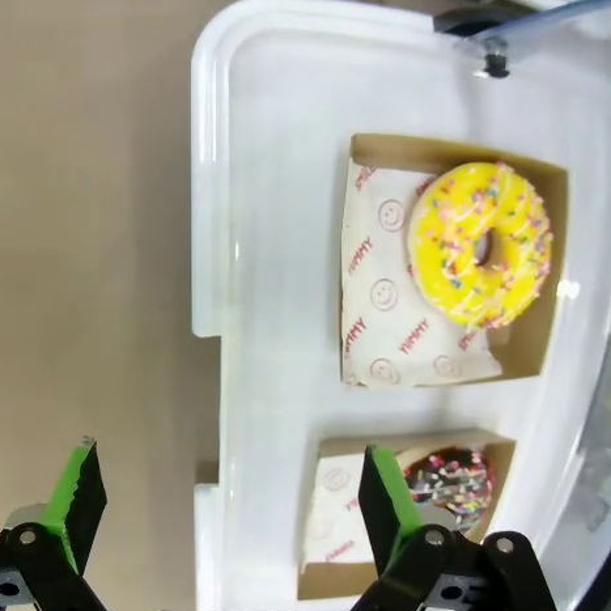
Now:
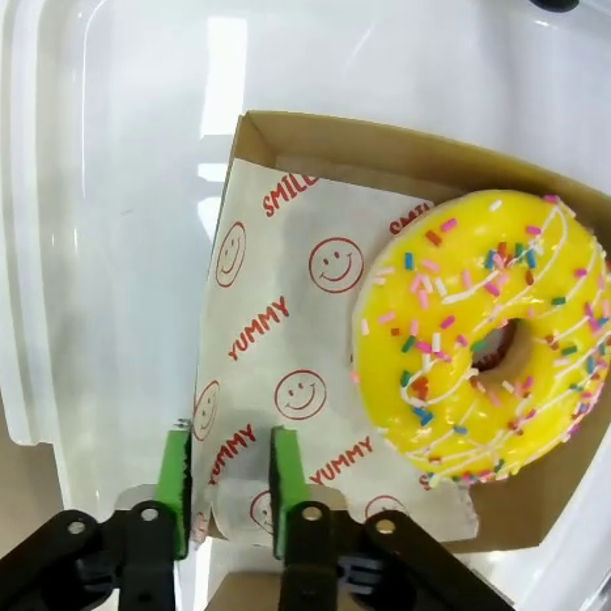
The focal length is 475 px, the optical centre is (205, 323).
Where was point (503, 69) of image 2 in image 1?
[470, 101]
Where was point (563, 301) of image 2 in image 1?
[514, 213]
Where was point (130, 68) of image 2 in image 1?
[274, 98]
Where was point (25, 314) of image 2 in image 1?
[218, 243]
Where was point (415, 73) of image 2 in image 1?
[425, 106]
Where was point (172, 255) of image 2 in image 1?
[299, 208]
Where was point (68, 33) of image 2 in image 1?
[240, 73]
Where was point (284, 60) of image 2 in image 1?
[359, 99]
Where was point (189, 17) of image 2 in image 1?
[308, 71]
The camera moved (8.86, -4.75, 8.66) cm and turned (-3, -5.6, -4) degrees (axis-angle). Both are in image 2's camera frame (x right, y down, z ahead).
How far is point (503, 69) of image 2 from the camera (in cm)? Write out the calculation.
In image 1: (470, 101)
Lens distortion: too large to triangulate
Estimated depth ≈ 11.3 cm
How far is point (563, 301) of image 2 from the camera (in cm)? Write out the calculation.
In image 1: (514, 213)
Lens distortion: too large to triangulate
Estimated depth ≈ 10.5 cm
